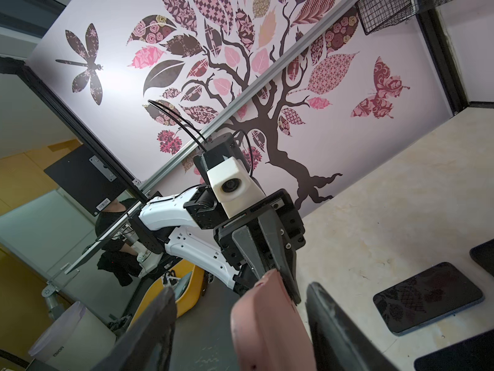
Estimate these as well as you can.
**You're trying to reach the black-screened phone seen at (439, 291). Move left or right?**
Right.

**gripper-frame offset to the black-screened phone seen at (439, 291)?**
13.3 inches right, 9.1 inches down, 6.5 inches forward.

